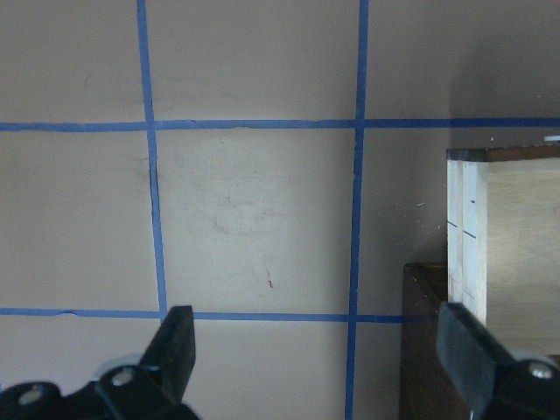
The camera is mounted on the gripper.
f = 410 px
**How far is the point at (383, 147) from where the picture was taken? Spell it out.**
forty-seven centimetres

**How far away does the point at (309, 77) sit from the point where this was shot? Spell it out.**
forty-five centimetres

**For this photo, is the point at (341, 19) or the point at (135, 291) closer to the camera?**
the point at (341, 19)

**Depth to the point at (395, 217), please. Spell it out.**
forty-eight centimetres

